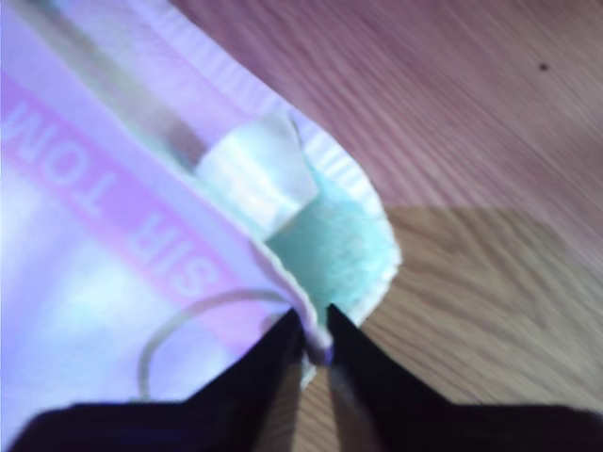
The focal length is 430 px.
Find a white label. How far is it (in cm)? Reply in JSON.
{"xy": [259, 174], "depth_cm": 15.1}
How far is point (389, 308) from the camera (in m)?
0.164
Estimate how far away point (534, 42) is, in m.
0.183
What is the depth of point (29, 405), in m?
0.144
